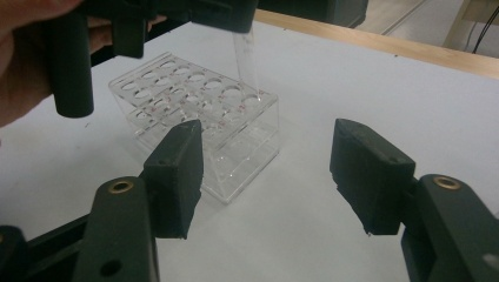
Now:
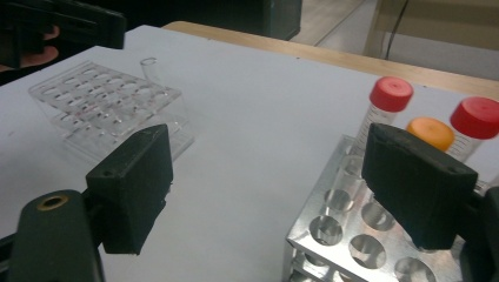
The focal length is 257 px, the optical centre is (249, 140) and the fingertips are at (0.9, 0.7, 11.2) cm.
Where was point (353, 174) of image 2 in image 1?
out of view
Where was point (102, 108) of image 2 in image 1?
[185, 111]
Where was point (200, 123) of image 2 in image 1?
[285, 132]
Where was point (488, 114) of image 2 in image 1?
out of view
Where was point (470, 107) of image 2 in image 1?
out of view
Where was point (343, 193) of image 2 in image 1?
out of view
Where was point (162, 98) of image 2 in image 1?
[255, 103]
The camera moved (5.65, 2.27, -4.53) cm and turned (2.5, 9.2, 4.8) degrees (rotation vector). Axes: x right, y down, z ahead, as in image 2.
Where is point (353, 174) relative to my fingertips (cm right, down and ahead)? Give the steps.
In image 1: out of view, so can't triangulate
Depth by eye ≈ 17.4 cm
Right of the camera = (x − centre x) × depth / focal length = (353 − 249) × 17.4 / 257 = 7.0 cm
Down from the camera = (y − centre y) × depth / focal length = (174 − 140) × 17.4 / 257 = 2.3 cm
Offset = (right, down, depth) − fingertips = (7.0, 2.3, 17.4) − (0.9, 0.7, 11.2) = (6.1, 1.6, 6.2) cm
Is that point where the fingertips would close? no
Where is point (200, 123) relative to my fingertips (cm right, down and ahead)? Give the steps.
In image 1: (285, 132)
Lens distortion: small
Without the rotation = (285, 132) rotated by (-2.5, -9.2, -4.8) degrees = (243, 142)
Parallax in x = 243 − 200 = 43 px
Pixels from centre = 243 − 249 = -6 px
Depth = (focal length × move right − pixels from centre × move ahead) / parallax = (257 × 5.65 − (-6) × (-4.53)) / 43 = (1452.05 − 27.18) / 43 = 1424.87 / 43 = 33.1 cm
Right of the camera = (x − centre x) × depth / focal length = (200 − 249) × 33.1 / 257 = -6.3 cm
Down from the camera = (y − centre y) × depth / focal length = (123 − 140) × 33.1 / 257 = -2.2 cm
Offset = (right, down, depth) − fingertips = (-6.3, -2.2, 33.1) − (0.9, 0.7, 11.2) = (-7.2, -2.9, 21.9) cm
Is that point where the fingertips would close? no
